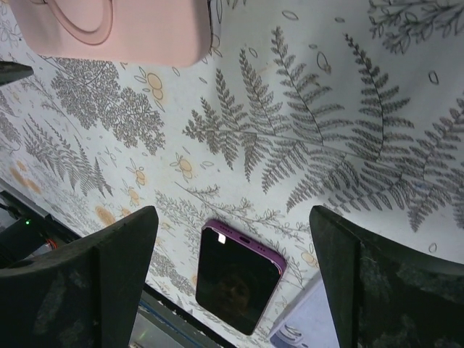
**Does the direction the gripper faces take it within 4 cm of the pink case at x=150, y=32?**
Nope.

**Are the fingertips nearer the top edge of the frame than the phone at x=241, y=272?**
Yep.

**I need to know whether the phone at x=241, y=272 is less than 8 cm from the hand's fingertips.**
Nope.

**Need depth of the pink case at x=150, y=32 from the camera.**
14.0 cm.

